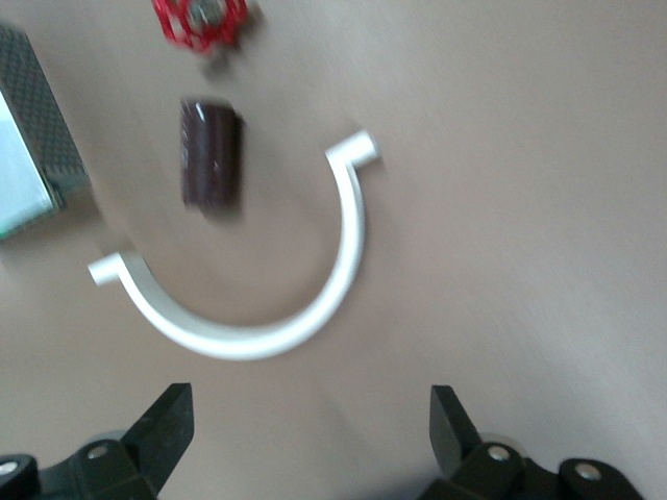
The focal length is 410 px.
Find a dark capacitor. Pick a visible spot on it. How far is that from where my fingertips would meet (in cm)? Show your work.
Where the fingertips would meet: at (311, 406), depth: about 16.4 cm
Dark capacitor: at (210, 154), depth: about 23.5 cm
Forward = object depth - fingertip depth = 23.5 - 16.4 = 7.1 cm
Right of the fingertips: about -6.4 cm
Down from the fingertips: about -12.0 cm
Straight-line distance = sqrt(forward^2 + right^2 + down^2) = sqrt(7.1^2 + (-6.4)^2 + (-12.0)^2) = 15.3 cm
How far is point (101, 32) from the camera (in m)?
0.26
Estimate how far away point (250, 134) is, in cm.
25.0
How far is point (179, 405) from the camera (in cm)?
13.9
